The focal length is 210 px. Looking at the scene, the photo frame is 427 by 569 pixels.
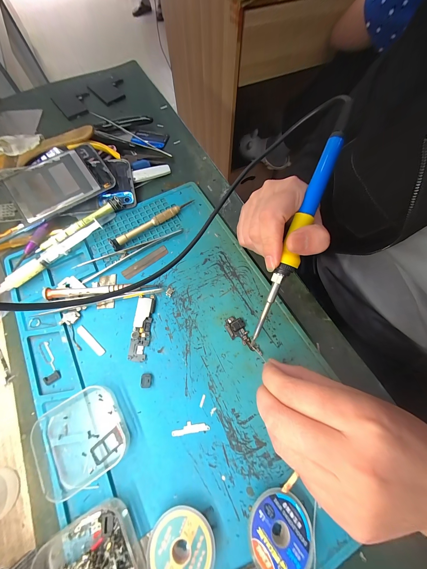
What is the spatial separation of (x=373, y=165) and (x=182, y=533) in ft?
1.240

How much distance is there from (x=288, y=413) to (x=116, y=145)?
1.253ft

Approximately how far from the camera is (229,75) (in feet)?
2.078

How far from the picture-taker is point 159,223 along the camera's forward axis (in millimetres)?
258

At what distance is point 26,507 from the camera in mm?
166

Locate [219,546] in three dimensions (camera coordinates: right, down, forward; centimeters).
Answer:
(0.5, 19.2, 15.4)

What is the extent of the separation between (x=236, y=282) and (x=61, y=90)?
1.503ft

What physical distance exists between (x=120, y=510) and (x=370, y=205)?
1.276 feet

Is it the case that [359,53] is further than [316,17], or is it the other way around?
[359,53]

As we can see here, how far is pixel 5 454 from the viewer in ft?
0.592

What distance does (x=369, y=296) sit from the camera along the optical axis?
12.87 inches

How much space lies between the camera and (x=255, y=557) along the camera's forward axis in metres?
0.141

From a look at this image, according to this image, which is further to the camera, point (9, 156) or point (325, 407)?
point (9, 156)

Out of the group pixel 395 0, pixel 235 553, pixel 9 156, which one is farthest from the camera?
pixel 395 0

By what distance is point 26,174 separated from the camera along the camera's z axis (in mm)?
257

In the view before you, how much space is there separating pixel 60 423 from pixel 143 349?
0.086 m

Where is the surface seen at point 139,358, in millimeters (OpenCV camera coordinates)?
(-71, 71, 203)

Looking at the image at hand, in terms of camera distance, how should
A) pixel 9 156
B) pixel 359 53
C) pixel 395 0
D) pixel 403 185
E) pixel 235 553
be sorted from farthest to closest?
pixel 359 53
pixel 395 0
pixel 9 156
pixel 403 185
pixel 235 553

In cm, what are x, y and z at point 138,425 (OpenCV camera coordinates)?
(-6.5, 12.3, 18.3)

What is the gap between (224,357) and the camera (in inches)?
8.05

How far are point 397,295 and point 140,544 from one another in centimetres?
38.2

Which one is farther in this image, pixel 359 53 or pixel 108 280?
pixel 359 53

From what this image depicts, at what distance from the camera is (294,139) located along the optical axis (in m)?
0.917
